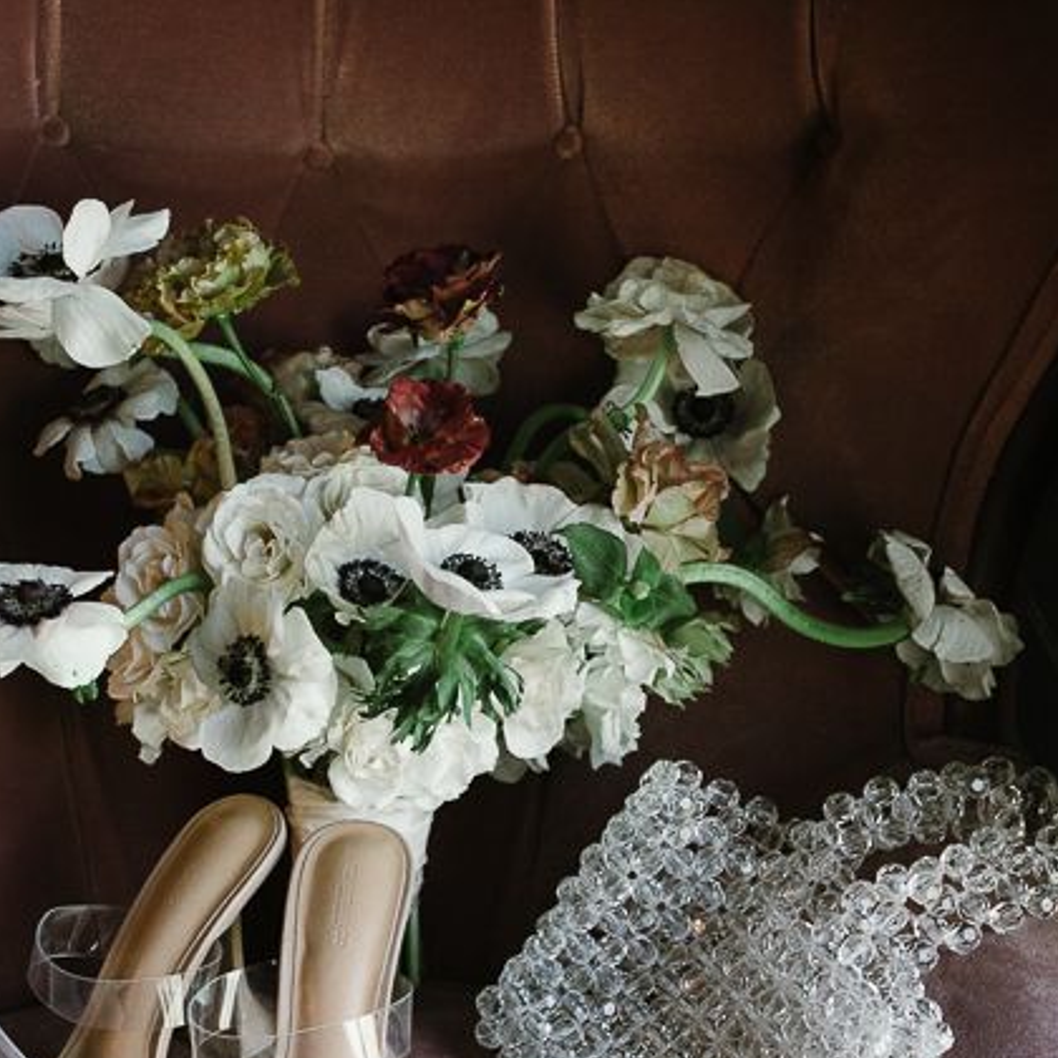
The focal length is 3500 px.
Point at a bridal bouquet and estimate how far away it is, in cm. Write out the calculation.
Position in the image: (409, 520)
Edge pixels: (44, 447), (1011, 623)
Span in pixels = sqrt((1011 - 44)**2 + (623 - 447)**2) = 983 px
True span ~ 38.3 cm
Distance = focal length * true span / span in pixels = 3500 * 38.3 / 983 = 136.4 cm
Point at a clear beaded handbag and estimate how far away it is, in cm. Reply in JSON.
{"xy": [767, 998], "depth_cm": 137.9}
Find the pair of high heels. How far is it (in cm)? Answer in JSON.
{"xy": [245, 1034], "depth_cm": 143.0}
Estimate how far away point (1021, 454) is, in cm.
144.5
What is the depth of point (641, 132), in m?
1.510
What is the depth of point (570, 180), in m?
1.522
